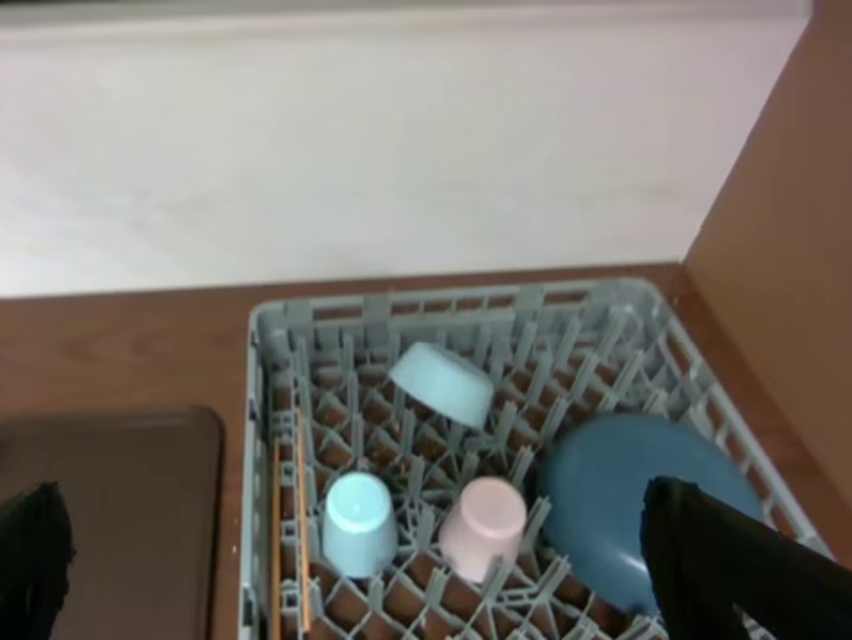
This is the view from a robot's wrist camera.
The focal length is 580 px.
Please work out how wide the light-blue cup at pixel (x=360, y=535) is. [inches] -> Probably around 2.5 inches.
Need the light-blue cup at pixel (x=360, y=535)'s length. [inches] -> 3.8 inches or so.
